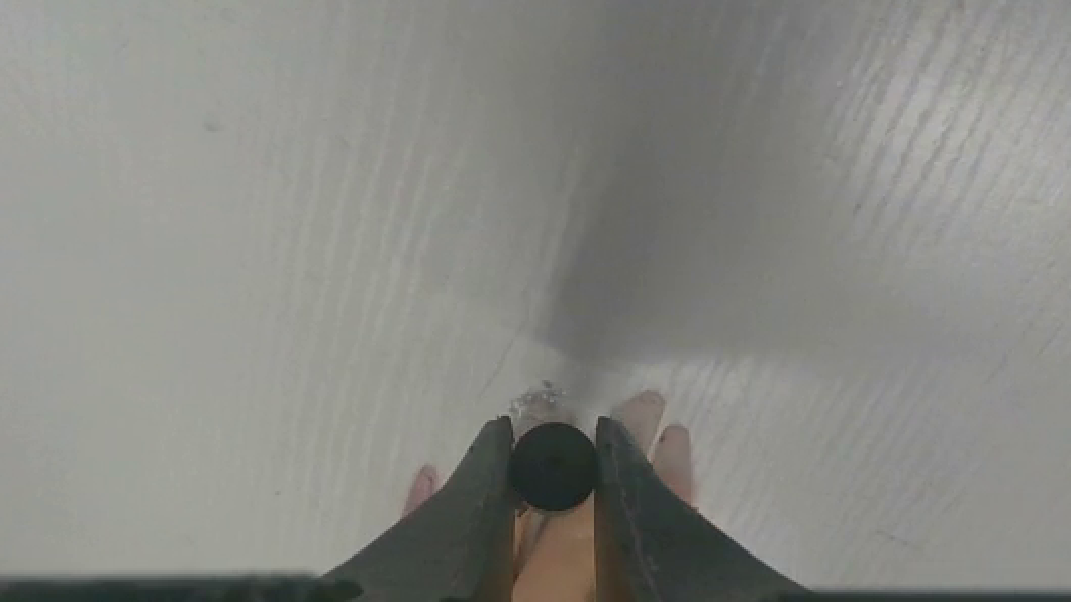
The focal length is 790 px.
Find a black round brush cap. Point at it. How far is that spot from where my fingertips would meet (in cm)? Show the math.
Where the fingertips would meet: at (556, 434), depth ≈ 14.9 cm
Black round brush cap: at (554, 457), depth ≈ 13.0 cm
Forward = object depth - fingertip depth = 13.0 - 14.9 = -1.9 cm
Right of the fingertips ≈ 0.0 cm
Down from the fingertips ≈ 0.2 cm
Total distance = √(forward² + right² + down²) = √((-1.9)² + 0.0² + 0.2²) = 1.9 cm
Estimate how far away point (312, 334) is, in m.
0.181
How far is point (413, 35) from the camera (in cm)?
14.4
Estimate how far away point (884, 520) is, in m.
0.171
